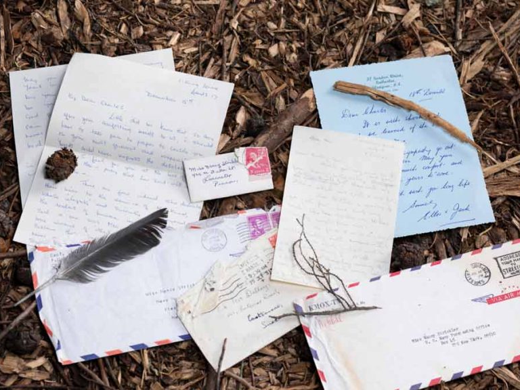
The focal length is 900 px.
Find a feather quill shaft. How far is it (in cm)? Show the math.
Location: (108, 252)
Opposite edges: (14, 305), (166, 217)
Size in the image = √((166 - 14)² + (305 - 217)²) = 176 px
Real size ≈ 14.3 cm
Depth = focal length · real size / size in the image = 900 · 14.3 / 176 = 73.1 cm
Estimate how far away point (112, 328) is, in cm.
72.3
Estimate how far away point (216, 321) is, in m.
0.73
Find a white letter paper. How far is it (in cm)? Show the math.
Location: (122, 149)
Opposite edges: (25, 243), (198, 76)
Size in the image = √((198 - 25)² + (243 - 76)²) = 240 px
Real size ≈ 20.1 cm
Depth = focal length · real size / size in the image = 900 · 20.1 / 240 = 75.4 cm
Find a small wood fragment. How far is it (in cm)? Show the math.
Location: (406, 106)
Opposite edges: (338, 81), (482, 149)
Size in the image = √((482 - 338)² + (149 - 81)²) = 159 px
Real size ≈ 13.7 cm
Depth = focal length · real size / size in the image = 900 · 13.7 / 159 = 77.5 cm
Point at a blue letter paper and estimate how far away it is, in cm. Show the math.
Location: (426, 144)
Opposite edges: (361, 65), (475, 223)
Size in the image = √((475 - 361)² + (223 - 65)²) = 195 px
Real size ≈ 16.7 cm
Depth = focal length · real size / size in the image = 900 · 16.7 / 195 = 77.1 cm
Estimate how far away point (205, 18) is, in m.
0.78
